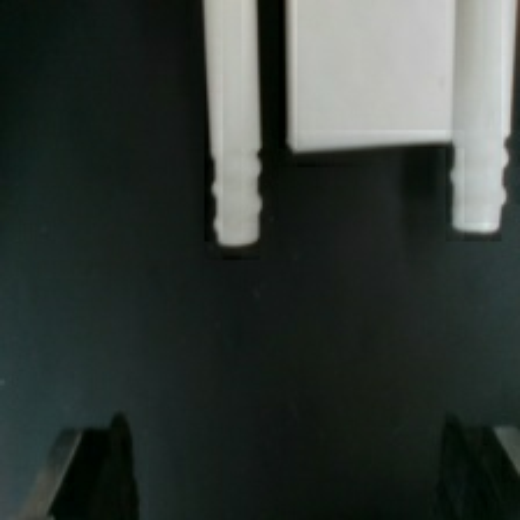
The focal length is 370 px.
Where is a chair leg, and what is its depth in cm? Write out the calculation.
Pixel: (230, 26)
Edges: (209, 123), (257, 121)
Size in the image = sqrt((257 - 209)^2 + (123 - 121)^2) = 48 px
Physical size ≈ 1.4 cm
Depth = focal length * physical size / size in the image = 370 * 1.4 / 48 = 10.8 cm
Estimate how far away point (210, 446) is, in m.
0.134
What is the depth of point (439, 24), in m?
0.091
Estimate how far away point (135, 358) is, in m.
0.131
